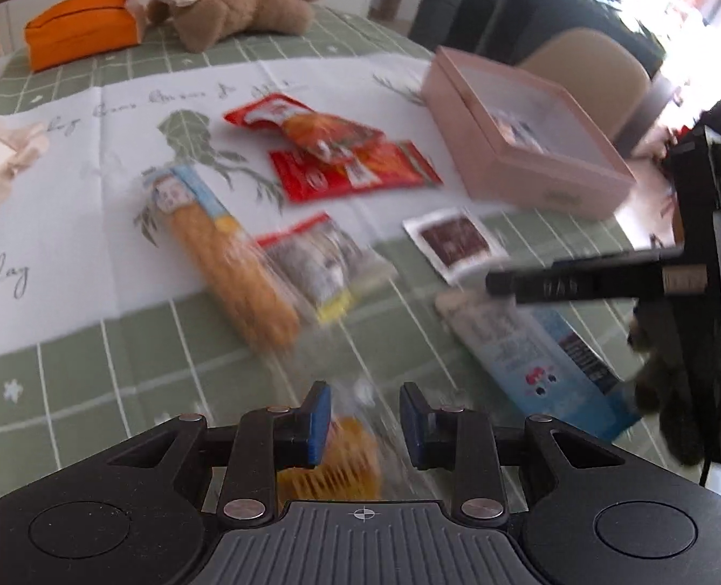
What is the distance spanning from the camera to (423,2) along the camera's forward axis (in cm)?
191.6

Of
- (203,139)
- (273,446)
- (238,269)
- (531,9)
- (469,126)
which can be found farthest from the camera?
(531,9)

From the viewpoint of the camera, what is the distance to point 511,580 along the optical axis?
0.140ft

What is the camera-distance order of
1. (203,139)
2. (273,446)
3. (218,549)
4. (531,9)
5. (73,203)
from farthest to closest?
(531,9), (203,139), (73,203), (273,446), (218,549)

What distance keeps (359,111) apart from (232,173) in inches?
6.52

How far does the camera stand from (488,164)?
322mm

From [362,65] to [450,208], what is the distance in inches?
10.12

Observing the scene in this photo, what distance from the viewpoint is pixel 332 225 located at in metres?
0.281

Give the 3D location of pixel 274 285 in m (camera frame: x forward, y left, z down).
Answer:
(0.220, 0.048, -0.004)

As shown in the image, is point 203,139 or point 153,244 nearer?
point 153,244

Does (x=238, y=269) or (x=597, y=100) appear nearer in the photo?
(x=238, y=269)

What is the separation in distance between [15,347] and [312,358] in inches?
7.58

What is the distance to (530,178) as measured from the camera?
0.337 meters

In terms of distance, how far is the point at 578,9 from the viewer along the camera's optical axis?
1.442 metres

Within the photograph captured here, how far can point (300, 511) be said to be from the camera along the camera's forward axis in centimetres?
6.0

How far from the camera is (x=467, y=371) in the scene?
0.829 feet

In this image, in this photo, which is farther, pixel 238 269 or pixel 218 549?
pixel 238 269

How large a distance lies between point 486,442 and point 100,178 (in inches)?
12.70

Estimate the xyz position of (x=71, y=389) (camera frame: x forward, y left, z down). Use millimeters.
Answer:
(181, 163, 54)

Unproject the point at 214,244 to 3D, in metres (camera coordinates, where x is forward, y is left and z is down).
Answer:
(0.222, 0.084, -0.028)

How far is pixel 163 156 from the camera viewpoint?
0.291 m

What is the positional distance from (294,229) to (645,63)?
1.973 metres

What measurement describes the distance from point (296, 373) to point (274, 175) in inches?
6.49
